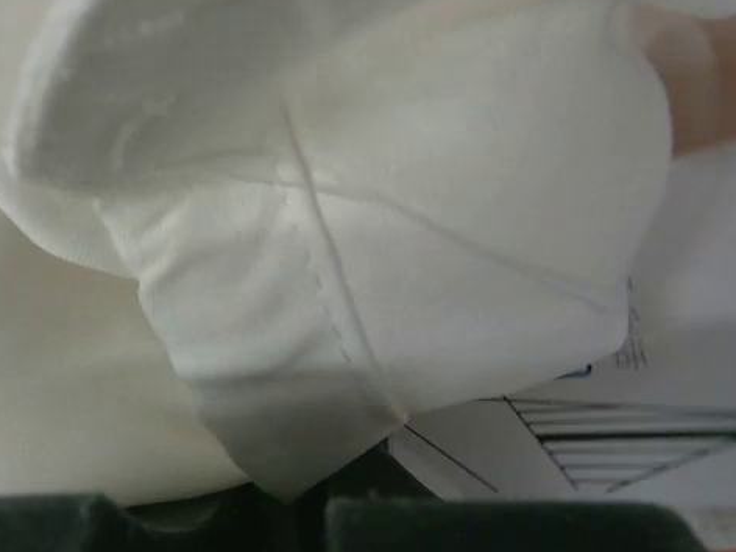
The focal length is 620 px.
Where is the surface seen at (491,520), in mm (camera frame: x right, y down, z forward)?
(7, 13, 34)

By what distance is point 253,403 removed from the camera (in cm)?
9.8

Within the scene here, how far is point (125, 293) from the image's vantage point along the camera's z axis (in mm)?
108

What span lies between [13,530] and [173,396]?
76mm

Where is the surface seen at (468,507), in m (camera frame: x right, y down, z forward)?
(0.006, 0.013, 0.034)

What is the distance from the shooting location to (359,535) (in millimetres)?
32

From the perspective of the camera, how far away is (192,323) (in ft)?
0.323

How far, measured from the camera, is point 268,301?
0.097 meters

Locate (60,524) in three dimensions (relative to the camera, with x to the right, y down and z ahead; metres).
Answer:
(-0.017, 0.013, 0.031)

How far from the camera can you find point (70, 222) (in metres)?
0.105

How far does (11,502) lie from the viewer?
1.26 inches

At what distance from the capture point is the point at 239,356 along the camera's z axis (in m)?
0.097

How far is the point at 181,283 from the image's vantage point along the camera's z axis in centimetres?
9.9
